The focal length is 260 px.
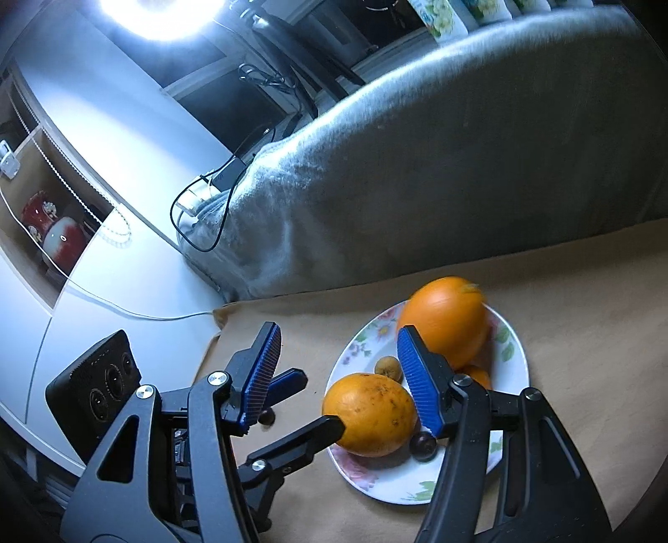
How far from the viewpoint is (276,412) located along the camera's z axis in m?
0.292

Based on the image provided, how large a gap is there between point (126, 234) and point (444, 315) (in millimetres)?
610

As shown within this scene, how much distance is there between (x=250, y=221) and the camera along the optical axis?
0.301 metres

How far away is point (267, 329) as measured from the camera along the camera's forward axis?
4.15 inches

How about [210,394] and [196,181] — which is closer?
[210,394]

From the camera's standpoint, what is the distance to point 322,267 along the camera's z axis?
0.292m

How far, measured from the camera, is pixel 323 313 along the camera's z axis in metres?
0.351

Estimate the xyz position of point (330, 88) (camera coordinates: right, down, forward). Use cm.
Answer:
(-0.5, -18.9, 23.1)

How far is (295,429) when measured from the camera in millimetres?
257

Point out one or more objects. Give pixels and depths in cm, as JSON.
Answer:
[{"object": "flowered white plate", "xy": [512, 368], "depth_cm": 13.5}, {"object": "dark fruit", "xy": [423, 446], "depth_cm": 14.7}]

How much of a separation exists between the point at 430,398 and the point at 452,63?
16.8 cm

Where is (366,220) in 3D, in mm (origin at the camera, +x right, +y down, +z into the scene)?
(27, -38, 222)

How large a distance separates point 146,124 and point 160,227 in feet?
0.959

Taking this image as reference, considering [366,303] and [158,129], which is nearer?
[366,303]

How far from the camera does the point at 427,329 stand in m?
0.150

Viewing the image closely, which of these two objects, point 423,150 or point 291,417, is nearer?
point 423,150

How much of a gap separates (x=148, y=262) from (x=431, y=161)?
0.577m

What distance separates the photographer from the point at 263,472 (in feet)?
0.289
